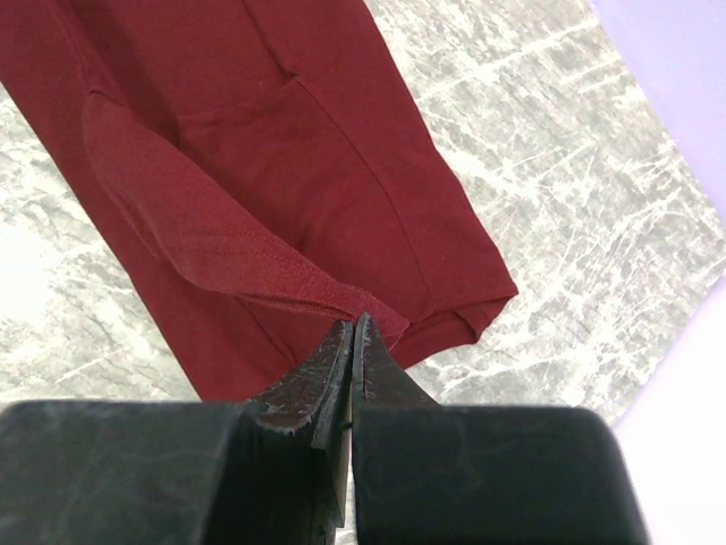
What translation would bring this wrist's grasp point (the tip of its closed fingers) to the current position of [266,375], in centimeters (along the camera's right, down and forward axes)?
(-7.3, 5.9, 18.0)

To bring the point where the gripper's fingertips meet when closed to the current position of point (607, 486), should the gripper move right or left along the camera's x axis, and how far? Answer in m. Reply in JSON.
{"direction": "right", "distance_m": 0.022}

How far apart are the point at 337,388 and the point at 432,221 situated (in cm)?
31.1

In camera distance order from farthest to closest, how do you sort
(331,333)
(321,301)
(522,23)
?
1. (522,23)
2. (321,301)
3. (331,333)

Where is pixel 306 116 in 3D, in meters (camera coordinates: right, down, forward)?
(-0.051, -0.121, 0.351)

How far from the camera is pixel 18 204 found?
293 mm

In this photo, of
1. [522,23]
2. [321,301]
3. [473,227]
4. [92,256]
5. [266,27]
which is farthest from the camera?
[522,23]

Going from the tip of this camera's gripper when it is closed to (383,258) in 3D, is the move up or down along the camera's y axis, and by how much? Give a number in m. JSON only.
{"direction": "up", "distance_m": 0.028}

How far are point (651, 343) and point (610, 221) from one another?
0.14 m

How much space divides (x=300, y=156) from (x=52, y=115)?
16.7 centimetres

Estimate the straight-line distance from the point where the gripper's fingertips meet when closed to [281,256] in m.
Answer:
0.05

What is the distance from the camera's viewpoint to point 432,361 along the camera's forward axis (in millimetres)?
395

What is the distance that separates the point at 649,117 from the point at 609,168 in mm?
85

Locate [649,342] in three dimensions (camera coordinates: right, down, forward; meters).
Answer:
(0.305, 0.079, 0.486)

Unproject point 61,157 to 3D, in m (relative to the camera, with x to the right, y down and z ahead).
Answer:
(-0.208, -0.076, 0.297)

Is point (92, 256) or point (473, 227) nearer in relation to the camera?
point (92, 256)

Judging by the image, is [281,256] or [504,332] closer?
[281,256]

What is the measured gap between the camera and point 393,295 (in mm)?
375

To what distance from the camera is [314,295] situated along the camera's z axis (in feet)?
0.58

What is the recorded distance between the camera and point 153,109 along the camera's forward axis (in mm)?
318

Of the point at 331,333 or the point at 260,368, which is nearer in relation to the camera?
the point at 331,333

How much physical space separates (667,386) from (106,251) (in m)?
0.57

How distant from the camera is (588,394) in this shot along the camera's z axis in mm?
456

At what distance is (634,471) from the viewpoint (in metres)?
0.45

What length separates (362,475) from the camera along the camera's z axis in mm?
31

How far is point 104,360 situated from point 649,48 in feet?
1.88

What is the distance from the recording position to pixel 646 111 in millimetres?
487
